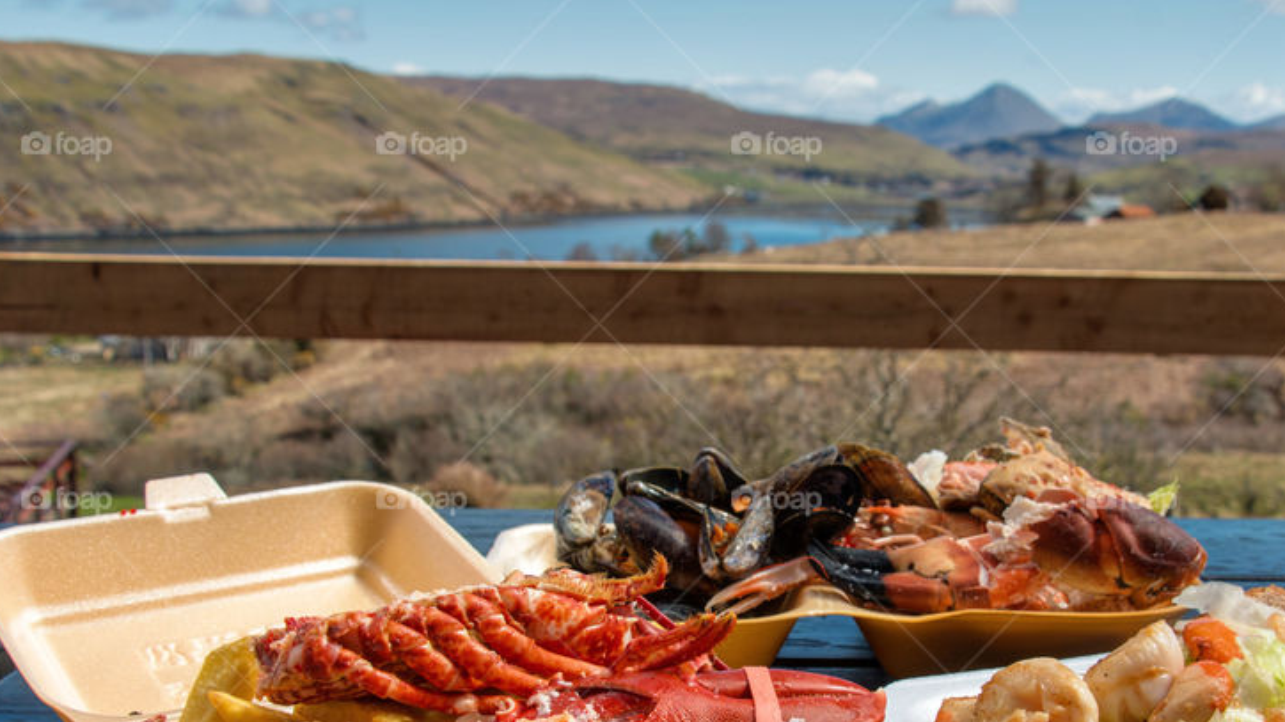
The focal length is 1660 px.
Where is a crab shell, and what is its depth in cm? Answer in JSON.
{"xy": [1117, 550], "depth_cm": 77.1}
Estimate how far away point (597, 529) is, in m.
0.861
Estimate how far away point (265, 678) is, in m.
0.570
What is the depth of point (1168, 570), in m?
0.770
